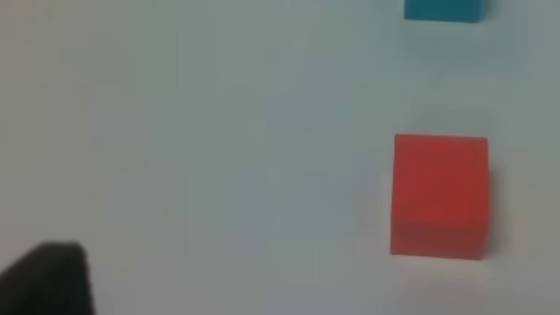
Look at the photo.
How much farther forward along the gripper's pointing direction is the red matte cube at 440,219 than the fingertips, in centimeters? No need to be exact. About 19 cm, forward only.
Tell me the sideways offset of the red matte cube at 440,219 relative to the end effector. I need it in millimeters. About 37 mm right.
